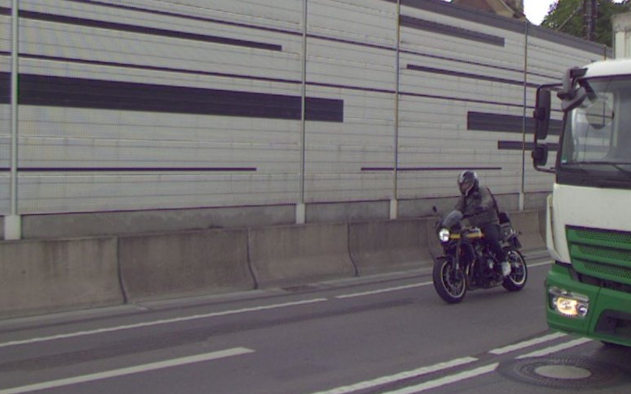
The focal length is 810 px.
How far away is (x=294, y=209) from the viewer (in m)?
14.0

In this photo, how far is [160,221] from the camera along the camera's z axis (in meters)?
12.2

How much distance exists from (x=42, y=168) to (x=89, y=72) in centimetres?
144

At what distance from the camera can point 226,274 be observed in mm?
11178

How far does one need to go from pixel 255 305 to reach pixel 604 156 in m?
4.91

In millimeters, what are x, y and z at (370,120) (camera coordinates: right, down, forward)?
(1048, -1394, 15125)

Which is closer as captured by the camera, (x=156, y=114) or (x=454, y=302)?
(x=454, y=302)

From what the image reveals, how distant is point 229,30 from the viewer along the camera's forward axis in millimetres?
12768

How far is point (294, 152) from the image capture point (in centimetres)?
1384

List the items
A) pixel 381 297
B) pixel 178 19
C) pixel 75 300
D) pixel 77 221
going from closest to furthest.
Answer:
pixel 75 300
pixel 381 297
pixel 77 221
pixel 178 19

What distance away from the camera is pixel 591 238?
6.48 m

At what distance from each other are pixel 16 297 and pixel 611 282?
6.47 m

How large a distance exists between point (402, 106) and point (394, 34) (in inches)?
53.3

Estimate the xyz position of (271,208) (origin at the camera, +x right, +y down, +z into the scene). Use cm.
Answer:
(-73, 19, 1360)

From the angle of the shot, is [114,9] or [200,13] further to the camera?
[200,13]

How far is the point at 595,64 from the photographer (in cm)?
662

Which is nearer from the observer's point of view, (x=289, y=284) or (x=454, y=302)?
(x=454, y=302)

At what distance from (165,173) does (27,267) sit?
3.13 m

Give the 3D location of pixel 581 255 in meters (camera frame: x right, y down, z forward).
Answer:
(2.19, 0.47, 6.60)

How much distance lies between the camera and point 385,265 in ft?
43.4

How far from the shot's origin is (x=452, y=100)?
1693cm

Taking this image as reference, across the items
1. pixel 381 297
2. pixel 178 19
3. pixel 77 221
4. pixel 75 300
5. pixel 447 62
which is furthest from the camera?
pixel 447 62

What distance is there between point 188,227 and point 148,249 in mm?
2083
